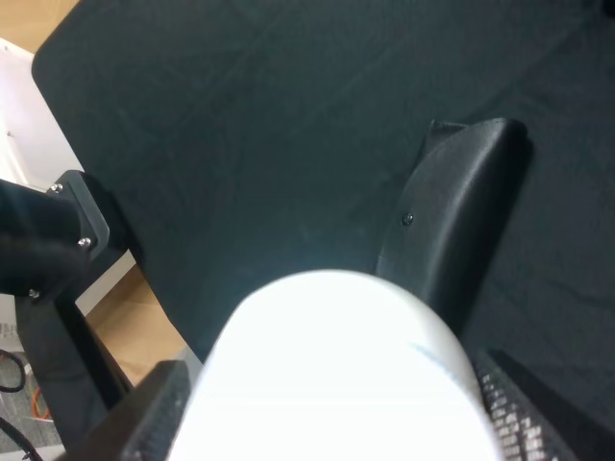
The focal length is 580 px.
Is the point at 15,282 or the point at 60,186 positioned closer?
the point at 15,282

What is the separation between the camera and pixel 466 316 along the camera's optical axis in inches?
16.37

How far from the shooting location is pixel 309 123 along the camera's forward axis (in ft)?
1.615

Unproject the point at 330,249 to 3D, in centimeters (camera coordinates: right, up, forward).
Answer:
(1.6, -1.4, 46.3)

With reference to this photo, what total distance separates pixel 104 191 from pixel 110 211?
0.106 feet

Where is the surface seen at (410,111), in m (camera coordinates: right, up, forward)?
(0.079, 0.093, 0.457)

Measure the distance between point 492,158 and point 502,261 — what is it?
7.4 centimetres

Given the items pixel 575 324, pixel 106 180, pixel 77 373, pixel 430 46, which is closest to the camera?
pixel 575 324

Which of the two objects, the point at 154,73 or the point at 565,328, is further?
the point at 154,73

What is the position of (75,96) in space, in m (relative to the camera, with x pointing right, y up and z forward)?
(-0.245, 0.142, 0.618)

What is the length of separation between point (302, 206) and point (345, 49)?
13.7 cm

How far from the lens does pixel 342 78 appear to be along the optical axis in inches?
19.20

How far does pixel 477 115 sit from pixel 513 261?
0.111 meters

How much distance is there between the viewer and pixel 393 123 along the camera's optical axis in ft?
1.512

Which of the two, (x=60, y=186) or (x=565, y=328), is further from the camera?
(x=60, y=186)

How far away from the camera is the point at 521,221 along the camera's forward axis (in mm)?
413

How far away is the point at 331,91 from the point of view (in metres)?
0.490

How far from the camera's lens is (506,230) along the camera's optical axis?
0.416m

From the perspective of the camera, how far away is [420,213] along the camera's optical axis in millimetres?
405

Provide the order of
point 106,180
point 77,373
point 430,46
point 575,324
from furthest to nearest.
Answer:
point 106,180
point 77,373
point 430,46
point 575,324

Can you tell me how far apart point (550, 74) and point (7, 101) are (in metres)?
1.393

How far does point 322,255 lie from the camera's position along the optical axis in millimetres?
465

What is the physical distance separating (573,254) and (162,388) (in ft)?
1.165
